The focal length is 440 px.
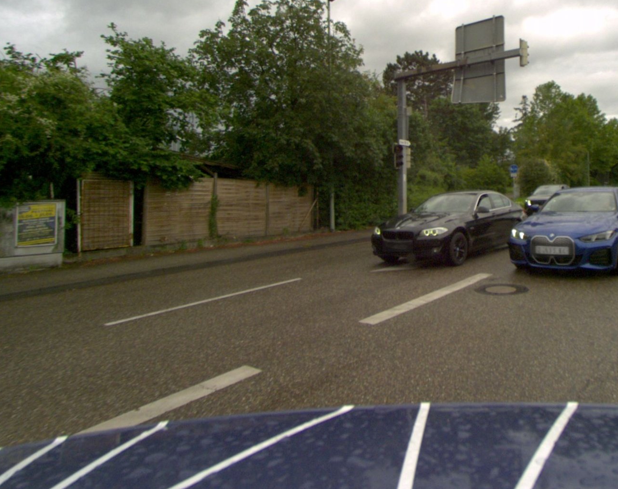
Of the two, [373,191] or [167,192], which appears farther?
[373,191]

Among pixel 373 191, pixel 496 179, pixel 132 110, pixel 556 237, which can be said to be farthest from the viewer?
pixel 496 179

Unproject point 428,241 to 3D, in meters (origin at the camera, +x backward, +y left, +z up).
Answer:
(-7.94, -2.26, 0.02)

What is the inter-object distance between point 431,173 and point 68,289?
65.5 ft

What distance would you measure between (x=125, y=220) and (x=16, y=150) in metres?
3.21

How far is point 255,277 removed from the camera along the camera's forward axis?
9527 mm

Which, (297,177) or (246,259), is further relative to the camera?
(297,177)

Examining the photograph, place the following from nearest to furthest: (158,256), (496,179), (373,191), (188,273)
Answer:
1. (188,273)
2. (158,256)
3. (373,191)
4. (496,179)

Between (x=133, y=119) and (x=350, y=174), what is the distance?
21.9ft

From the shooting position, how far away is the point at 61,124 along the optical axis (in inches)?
417

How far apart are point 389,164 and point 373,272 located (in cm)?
911

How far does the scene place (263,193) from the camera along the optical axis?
14.7 metres

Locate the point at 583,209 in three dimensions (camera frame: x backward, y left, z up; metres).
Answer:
(-8.34, -5.95, 0.66)

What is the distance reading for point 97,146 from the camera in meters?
10.7

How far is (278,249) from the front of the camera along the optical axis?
44.0 ft

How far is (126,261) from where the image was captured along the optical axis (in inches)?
478

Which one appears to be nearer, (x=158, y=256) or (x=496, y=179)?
(x=158, y=256)

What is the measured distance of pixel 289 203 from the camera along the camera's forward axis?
15435 mm

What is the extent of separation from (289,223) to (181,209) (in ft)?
11.9

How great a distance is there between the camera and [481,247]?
342 inches

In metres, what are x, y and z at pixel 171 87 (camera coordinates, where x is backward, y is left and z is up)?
(-13.35, 3.68, 4.50)

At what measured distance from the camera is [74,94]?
983 cm

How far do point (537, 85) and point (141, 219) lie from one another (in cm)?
3664
